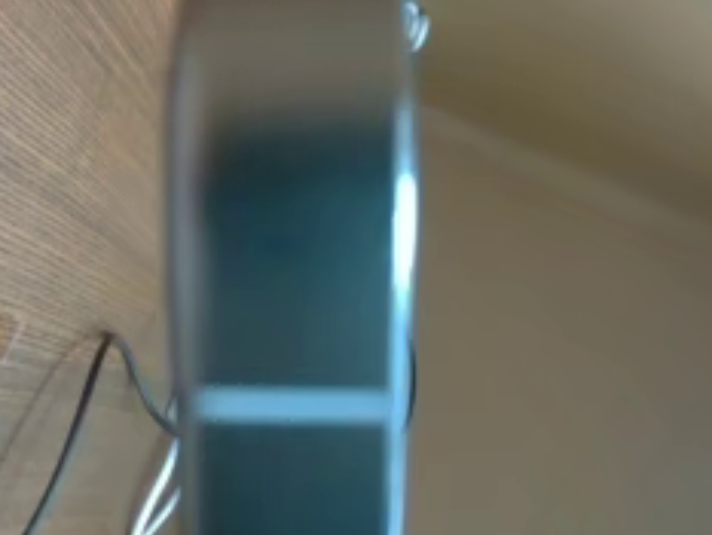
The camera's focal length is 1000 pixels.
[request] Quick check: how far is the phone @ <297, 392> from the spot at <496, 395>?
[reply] approx 104.8 cm
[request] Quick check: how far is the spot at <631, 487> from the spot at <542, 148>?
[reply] approx 38.0 cm
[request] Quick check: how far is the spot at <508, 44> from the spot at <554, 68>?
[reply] approx 4.7 cm
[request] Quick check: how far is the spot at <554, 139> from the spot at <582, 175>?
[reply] approx 6.1 cm
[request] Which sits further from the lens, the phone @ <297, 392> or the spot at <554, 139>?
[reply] Looks like the spot at <554, 139>.
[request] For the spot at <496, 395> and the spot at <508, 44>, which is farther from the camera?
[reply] The spot at <496, 395> is deeper.
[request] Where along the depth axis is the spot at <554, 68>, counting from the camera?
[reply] It's about 91.0 cm away.
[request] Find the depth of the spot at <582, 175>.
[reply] The depth is 111.4 cm.
